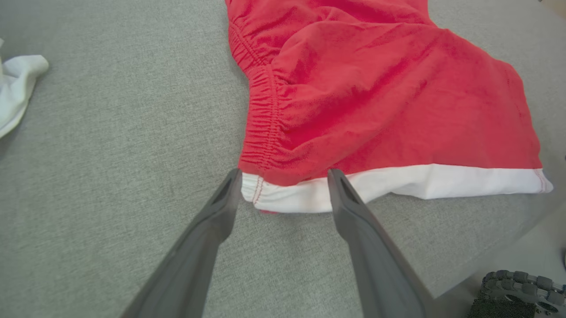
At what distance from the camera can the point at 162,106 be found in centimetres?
16.1

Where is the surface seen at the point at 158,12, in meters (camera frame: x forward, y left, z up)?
(0.212, 0.123, 0.142)

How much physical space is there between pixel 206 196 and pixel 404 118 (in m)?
0.17

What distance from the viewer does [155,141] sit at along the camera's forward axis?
150 millimetres

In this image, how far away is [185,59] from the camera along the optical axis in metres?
0.18

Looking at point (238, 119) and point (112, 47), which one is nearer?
point (238, 119)

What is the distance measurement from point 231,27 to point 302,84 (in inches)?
3.06

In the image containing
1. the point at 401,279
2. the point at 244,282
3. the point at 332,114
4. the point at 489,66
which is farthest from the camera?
the point at 489,66

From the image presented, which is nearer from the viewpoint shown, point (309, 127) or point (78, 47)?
point (309, 127)

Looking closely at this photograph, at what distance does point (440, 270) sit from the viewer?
15.6 cm

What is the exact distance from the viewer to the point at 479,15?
0.28m

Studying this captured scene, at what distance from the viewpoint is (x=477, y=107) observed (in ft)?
0.64

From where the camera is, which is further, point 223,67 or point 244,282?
point 223,67

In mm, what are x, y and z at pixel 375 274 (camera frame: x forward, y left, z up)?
(61, -28, -35)

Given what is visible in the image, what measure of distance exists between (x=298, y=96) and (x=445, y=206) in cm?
14.8

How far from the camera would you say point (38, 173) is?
13.4 centimetres

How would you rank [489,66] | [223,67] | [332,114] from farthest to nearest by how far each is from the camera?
[489,66], [223,67], [332,114]

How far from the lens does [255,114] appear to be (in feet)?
0.44

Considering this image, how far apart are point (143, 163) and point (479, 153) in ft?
0.86

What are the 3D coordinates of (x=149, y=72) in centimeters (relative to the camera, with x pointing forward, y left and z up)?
(17.4, 10.7, 6.6)

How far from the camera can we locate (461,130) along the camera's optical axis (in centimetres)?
18.0

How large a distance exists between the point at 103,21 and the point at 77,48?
0.139ft

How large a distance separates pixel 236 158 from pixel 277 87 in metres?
0.06
